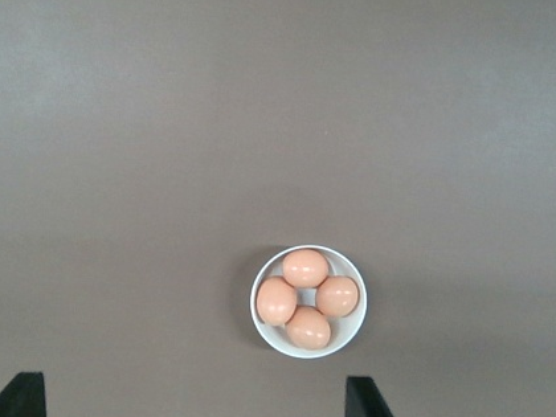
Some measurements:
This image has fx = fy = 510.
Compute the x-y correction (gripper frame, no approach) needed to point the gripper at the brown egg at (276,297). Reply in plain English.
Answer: In gripper coordinates, pointing the fingers straight at the brown egg at (276,297) calls for a shift of 2.2 in right and 3.1 in down.
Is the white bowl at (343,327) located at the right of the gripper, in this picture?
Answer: yes
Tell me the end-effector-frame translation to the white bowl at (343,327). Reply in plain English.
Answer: Shift 5.1 in right, 4.5 in down and 14.1 in forward.
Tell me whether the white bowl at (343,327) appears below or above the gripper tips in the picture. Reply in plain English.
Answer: In the picture, the white bowl at (343,327) is above the gripper tips.
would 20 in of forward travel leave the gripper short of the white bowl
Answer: no
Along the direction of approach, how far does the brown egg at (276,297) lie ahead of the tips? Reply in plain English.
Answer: That'd be 13.6 in.
